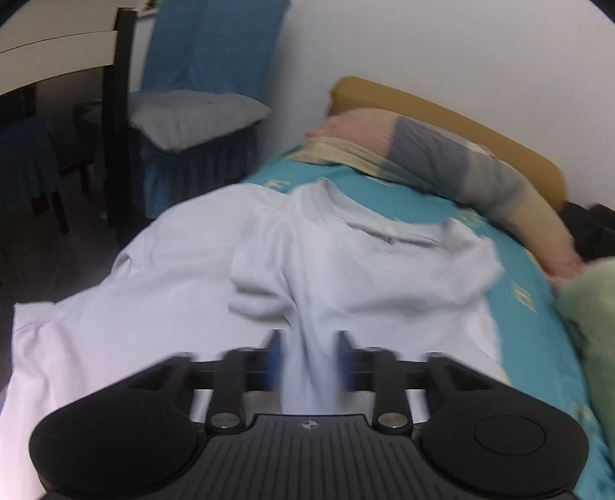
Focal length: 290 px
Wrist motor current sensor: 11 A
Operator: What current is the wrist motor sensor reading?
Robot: 11 A
Operator: In this picture, how far from the camera is the grey cushion near (191, 119)? Use a full sentence.
Robot: From the viewpoint of this photo, the grey cushion near (191, 119) is 54.0 cm away.
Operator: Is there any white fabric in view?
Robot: Yes, a large piece of crumpled white fabric is spread out in front of the gripper.
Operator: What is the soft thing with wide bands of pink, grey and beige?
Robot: A striped pillow
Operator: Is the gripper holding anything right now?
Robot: No, its fingers are apart and nothing appears to be held between them.
Operator: I'm checking: the tan headboard near (459, 119) further than 100 cm from the camera? Answer yes or no.
Robot: No.
Operator: What's the range from the camera to the spot near (268, 262)? Use a full sentence.
Robot: The distance between the lens and the spot near (268, 262) is 21.1 cm.
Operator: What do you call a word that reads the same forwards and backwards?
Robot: A palindrome
